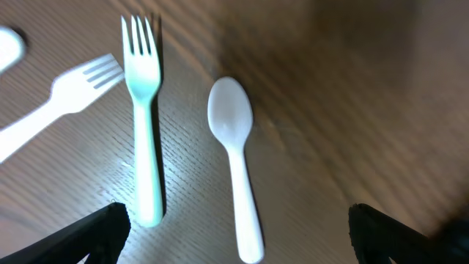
If something struck the white fork near (80, 85) on its right as seen in the photo, would the white fork near (80, 85) move toward the edge or the middle of the frame? the edge
Which side of the gripper, from the camera's view, would an incorrect description put the white fork near (80, 85) on, left or right? right
To tap the mint-green plastic fork near (142, 70) on the edge farthest from the gripper, which edge should the gripper aim for, left or right as seen by the camera? left
If the image's left-right axis were reversed, which side of the white spoon near (230, 112) would the mint-green plastic fork near (142, 70) be on: right or left? right
